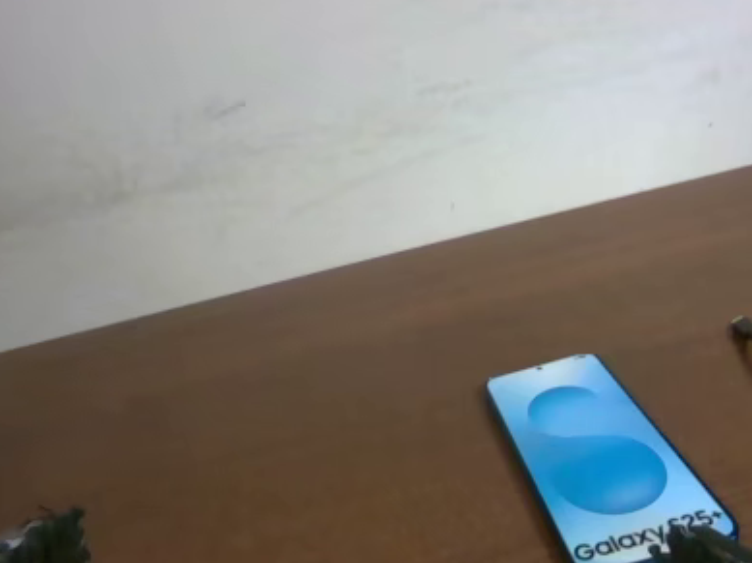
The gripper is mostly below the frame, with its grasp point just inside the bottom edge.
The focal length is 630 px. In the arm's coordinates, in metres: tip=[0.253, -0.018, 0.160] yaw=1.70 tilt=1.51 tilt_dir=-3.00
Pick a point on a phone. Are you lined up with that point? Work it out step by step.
Phone: pixel (623, 492)
Going straight down, the gripper lands: below the picture
Error right in the picture ≈ 0.082 m
Error up in the picture ≈ 0.162 m
Picture right, in the arm's axes = (cos(yaw), sin(yaw)) = (cos(1.70), sin(1.70)) = (-0.129, 0.992)
Picture up, in the arm's axes = (-sin(yaw), cos(yaw)) = (-0.992, -0.129)
Move = error right × picture right + error up × picture up = 0.082 × (-0.129, 0.992) + 0.162 × (-0.992, -0.129) = (-0.171, 0.060) m
Goal = tip + move = (0.253, -0.018) + (-0.171, 0.060) = (0.082, 0.042) m
Length of the move = √((-0.171)² + 0.060²) = 0.181 m
Lined up (within 0.02 m)? 0.181 ≥ 0.02, so no
